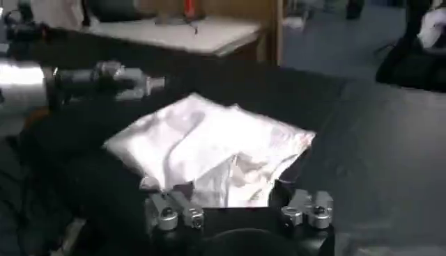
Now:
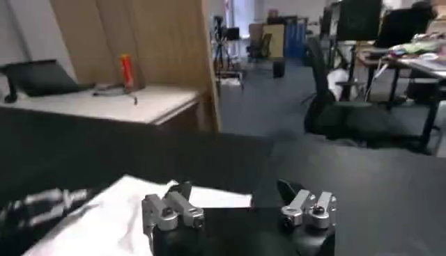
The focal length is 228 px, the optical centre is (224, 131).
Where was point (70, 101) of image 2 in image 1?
[135, 29]
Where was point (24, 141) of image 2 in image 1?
[99, 61]
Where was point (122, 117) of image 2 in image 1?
[183, 46]
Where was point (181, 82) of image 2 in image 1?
[243, 14]
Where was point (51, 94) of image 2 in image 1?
[118, 22]
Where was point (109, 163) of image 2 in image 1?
[172, 86]
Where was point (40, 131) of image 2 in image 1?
[111, 54]
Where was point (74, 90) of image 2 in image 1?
[137, 17]
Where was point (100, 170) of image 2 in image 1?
[164, 91]
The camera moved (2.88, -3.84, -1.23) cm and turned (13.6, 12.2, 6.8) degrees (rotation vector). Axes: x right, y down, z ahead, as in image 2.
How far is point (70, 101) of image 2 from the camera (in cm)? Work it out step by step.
Match in image 1: (135, 29)
Lens distortion: small
With the camera's turn undone = (135, 29) rotated by (-13.6, -12.2, -6.8) degrees = (73, 95)
Parallax in y = 95 - 101 = -6 px, too small to triangulate
Depth ≈ 133.3 cm
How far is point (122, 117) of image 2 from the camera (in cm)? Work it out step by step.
Match in image 1: (183, 46)
Lens distortion: small
With the camera's turn undone = (183, 46) rotated by (-13.6, -12.2, -6.8) degrees = (127, 108)
Parallax in y = 108 - 117 = -9 px, too small to triangulate
Depth ≈ 100.2 cm
